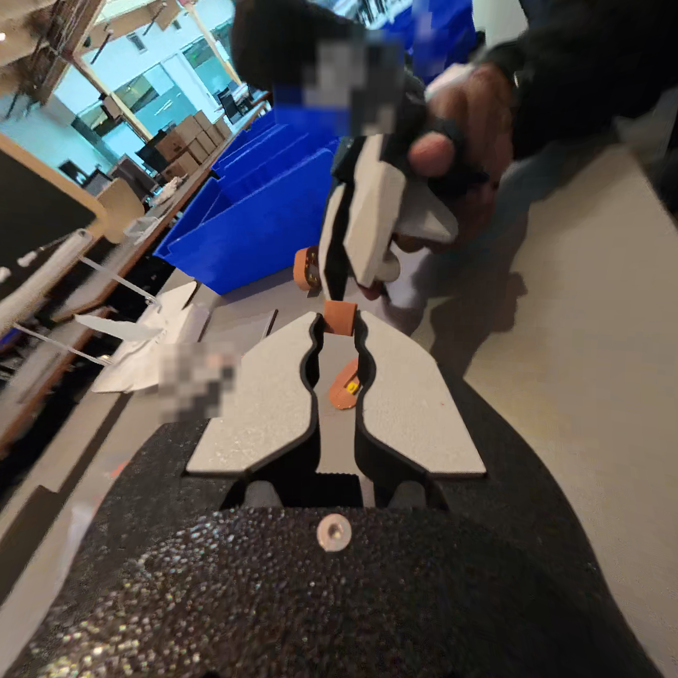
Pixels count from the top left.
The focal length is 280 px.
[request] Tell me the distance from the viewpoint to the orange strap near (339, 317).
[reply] 14 cm
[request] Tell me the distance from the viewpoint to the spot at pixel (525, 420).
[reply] 15 cm
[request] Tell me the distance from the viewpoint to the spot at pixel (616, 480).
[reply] 12 cm
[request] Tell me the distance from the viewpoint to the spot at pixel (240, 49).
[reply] 16 cm
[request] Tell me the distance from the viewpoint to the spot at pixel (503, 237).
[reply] 23 cm
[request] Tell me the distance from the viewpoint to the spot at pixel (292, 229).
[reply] 33 cm
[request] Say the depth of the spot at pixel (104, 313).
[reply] 143 cm
